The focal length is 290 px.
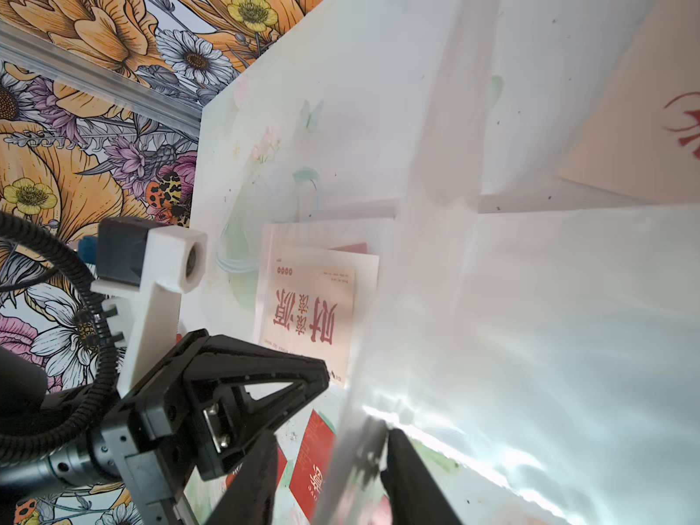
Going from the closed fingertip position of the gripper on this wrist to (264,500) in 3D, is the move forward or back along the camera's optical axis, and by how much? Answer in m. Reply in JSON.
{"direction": "back", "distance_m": 0.021}

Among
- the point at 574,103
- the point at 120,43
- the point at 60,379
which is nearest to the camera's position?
the point at 574,103

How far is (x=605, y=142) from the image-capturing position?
6.43 inches

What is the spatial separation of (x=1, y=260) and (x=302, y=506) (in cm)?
62.0

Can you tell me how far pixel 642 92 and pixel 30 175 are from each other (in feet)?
2.562

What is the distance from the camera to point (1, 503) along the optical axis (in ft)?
0.489

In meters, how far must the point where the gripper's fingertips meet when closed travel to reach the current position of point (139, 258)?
0.129

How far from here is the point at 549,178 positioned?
17.8 cm

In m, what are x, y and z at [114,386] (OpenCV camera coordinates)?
(-0.138, 0.067, 0.159)

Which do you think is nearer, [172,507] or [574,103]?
[172,507]

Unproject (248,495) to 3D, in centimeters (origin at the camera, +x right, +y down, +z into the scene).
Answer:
(-2.4, 5.0, 6.5)

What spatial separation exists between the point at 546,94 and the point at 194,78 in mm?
580

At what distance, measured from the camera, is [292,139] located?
367 millimetres

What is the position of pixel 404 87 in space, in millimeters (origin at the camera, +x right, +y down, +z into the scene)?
(45, -136, 256)

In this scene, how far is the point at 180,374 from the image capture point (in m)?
0.153

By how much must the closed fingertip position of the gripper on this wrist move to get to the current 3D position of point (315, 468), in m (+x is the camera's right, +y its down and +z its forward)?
(-0.028, 0.134, 0.186)

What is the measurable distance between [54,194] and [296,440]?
60.4cm

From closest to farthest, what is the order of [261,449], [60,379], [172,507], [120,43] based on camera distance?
[261,449] < [172,507] < [120,43] < [60,379]

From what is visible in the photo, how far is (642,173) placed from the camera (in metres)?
0.153

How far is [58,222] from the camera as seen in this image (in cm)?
51.3

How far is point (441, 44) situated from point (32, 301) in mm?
722

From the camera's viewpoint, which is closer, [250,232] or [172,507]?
[172,507]

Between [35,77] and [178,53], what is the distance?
264mm

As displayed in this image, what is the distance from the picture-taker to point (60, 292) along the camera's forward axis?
512mm

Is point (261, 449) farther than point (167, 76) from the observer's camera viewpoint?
No

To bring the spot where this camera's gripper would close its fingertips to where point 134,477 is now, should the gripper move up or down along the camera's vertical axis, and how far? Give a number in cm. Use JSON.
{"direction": "down", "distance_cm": 4.2}

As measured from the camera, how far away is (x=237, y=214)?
1.482 feet
